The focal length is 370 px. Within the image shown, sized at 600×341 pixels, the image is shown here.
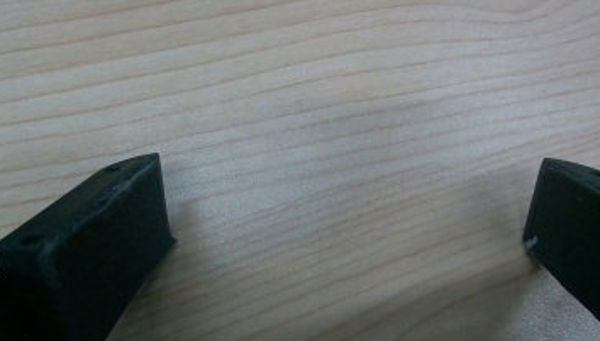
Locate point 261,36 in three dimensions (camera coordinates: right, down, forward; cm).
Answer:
(-1.4, -4.8, 13.2)

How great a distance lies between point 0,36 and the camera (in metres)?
0.13

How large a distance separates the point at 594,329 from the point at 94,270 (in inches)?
4.35

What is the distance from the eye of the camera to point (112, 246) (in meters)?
0.07

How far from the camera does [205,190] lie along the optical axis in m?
0.11

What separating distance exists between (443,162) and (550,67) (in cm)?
5.7

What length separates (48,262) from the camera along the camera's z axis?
0.06m

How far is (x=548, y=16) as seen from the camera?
13.4 centimetres

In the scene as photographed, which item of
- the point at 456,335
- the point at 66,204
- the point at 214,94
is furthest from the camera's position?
the point at 214,94

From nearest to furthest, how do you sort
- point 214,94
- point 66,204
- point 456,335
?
point 66,204, point 456,335, point 214,94

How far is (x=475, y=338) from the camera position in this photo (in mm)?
100

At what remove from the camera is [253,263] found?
0.349 ft

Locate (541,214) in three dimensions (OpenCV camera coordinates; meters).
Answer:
(0.056, 0.010, 0.084)

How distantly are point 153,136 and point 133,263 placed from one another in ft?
0.18

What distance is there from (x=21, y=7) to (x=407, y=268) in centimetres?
16.4

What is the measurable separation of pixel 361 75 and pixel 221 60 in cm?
4.9

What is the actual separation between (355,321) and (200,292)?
0.04m

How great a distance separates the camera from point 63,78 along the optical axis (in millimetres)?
126

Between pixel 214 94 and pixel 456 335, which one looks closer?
pixel 456 335

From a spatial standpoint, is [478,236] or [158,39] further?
[158,39]

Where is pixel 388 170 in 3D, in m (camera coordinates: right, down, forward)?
(0.028, 0.000, 0.115)

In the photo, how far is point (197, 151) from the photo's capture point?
117 millimetres

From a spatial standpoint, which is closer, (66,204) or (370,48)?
(66,204)
